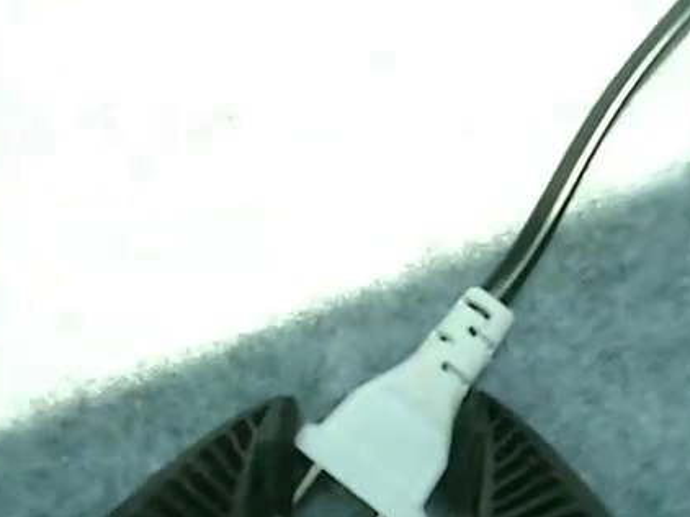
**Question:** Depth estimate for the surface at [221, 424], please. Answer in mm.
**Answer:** 106 millimeters from the camera.

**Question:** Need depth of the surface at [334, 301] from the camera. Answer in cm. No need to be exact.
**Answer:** Maybe 11 centimeters.

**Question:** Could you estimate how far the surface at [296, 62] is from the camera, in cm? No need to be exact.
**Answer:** Roughly 11 centimeters from the viewpoint.

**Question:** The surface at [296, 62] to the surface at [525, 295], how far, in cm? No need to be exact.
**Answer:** Just about 5 centimeters.

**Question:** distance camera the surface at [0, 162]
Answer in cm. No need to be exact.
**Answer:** 11 centimeters or so.

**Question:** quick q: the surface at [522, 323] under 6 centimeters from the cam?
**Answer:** No

